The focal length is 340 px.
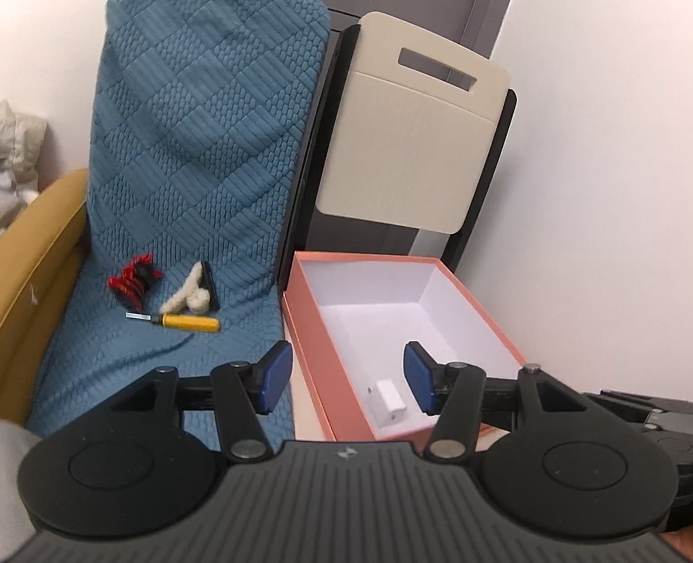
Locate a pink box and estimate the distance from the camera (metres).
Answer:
(325, 343), 0.420 metres

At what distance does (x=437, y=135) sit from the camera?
52.1 cm

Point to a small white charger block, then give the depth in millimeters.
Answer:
(390, 400), 441 millimeters

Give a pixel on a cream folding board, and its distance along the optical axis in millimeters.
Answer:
(417, 136), 514 millimeters

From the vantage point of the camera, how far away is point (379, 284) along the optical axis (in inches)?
26.25

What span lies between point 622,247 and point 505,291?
31.0 centimetres

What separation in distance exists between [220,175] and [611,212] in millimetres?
677

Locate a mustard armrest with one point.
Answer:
(30, 267)

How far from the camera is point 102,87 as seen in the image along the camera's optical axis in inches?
13.42

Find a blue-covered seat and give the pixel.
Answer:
[178,204]

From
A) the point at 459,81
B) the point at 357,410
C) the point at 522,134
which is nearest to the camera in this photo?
the point at 357,410

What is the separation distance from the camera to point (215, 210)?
512 millimetres

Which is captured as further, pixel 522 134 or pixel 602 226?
pixel 522 134

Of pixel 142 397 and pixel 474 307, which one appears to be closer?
pixel 142 397

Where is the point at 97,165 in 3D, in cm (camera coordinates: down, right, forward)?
(-18.2, -39.9, 40.2)

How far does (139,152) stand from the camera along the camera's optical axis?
16.69 inches

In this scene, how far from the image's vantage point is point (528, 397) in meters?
0.08

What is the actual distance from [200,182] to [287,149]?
150mm

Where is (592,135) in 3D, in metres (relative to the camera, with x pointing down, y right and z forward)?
(-0.279, 0.478, 0.474)

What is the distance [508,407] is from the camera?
0.09 metres

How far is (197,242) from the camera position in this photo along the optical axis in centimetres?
53.4

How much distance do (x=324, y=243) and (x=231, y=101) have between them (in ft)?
2.44

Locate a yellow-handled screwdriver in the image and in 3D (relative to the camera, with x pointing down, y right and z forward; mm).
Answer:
[190,322], at (67, -252, 498)
